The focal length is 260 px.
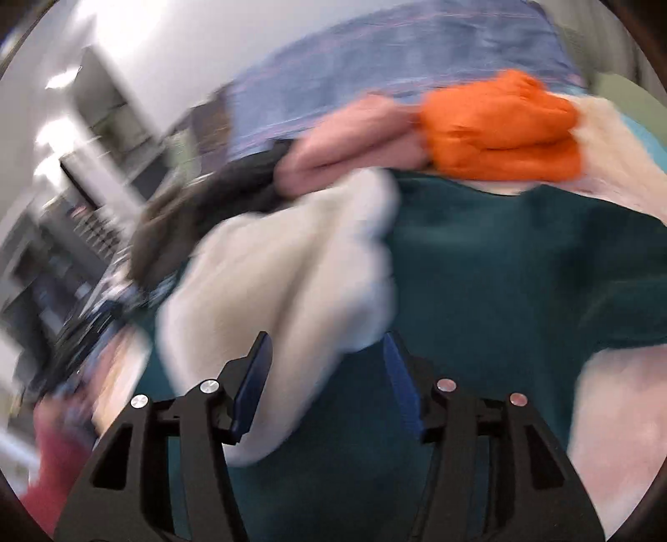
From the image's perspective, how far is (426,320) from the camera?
0.197m

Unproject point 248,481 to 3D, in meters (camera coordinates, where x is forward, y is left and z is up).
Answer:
(0.174, 0.077, -0.198)

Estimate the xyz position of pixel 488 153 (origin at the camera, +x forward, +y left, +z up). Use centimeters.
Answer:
(23.5, -18.5, 13.9)

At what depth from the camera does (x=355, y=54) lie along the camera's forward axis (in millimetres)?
724

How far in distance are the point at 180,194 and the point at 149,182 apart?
281.8cm

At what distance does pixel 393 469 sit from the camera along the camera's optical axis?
0.142 m

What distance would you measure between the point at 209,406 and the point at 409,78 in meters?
1.011

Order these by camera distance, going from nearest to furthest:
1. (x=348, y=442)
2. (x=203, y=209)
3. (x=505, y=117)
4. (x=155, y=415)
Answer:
(x=155, y=415) < (x=348, y=442) < (x=505, y=117) < (x=203, y=209)

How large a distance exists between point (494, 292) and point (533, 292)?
0.035 m

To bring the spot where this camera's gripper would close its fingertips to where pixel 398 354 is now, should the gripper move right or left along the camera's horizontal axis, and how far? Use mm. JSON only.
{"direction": "right", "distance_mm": 27}

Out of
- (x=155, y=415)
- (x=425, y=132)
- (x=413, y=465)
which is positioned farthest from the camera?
(x=425, y=132)

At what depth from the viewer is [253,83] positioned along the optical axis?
918 mm

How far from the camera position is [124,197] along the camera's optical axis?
230.0 centimetres

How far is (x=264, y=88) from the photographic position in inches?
35.83

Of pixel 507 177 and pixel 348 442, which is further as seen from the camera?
pixel 507 177

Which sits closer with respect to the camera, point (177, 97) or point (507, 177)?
point (507, 177)

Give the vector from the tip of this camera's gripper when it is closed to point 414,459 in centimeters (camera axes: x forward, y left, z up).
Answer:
(1.2, -5.9, -9.8)

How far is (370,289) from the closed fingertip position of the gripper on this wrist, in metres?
0.066

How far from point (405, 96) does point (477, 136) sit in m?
0.662

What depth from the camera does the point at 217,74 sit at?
99.3cm

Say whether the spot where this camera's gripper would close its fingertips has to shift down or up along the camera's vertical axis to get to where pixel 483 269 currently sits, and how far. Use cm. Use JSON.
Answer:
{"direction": "up", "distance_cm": 3.9}

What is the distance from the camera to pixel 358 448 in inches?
6.53

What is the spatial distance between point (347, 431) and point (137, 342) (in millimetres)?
502

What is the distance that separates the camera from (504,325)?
159mm

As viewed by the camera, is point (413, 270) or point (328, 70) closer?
point (413, 270)

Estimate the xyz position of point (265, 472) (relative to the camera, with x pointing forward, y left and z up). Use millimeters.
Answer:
(176, 58, -183)

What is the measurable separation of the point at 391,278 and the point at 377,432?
0.134 meters
